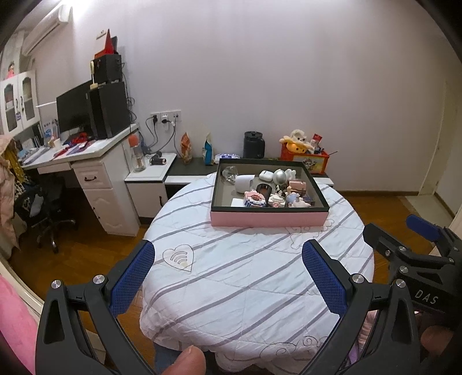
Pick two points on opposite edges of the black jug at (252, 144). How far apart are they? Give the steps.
True size ≈ 14.9 cm
Endpoints: (243, 144), (264, 145)
Size in pixels = √((264 − 243)² + (145 − 144)²) = 21 px
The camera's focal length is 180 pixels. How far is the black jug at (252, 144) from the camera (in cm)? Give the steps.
Distance from the camera = focal length × true size ÷ size in pixels = 180 × 14.9 ÷ 21 = 127.7 cm
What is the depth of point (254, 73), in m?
1.029
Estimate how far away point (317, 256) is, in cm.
8.6
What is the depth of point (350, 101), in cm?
107.4
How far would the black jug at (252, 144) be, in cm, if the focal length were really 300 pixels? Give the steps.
Distance from the camera = focal length × true size ÷ size in pixels = 300 × 14.9 ÷ 21 = 212.9 cm
